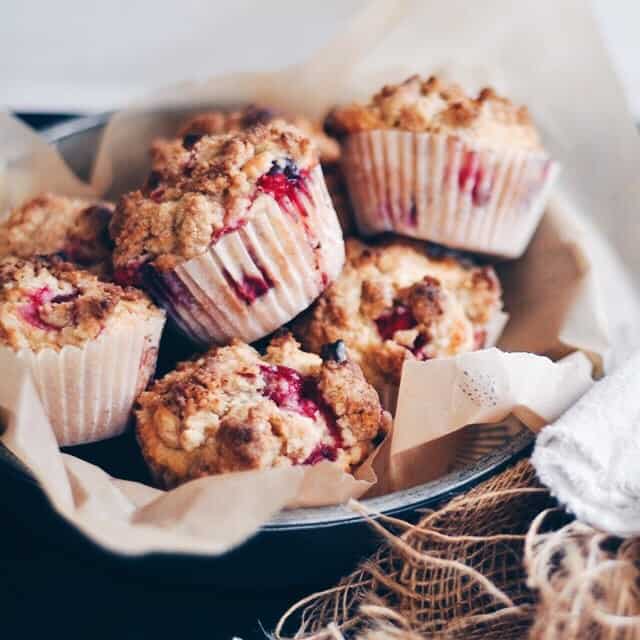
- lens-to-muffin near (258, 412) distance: 390 millimetres
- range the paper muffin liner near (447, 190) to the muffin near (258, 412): 117 millimetres
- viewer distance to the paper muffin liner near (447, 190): 464 millimetres
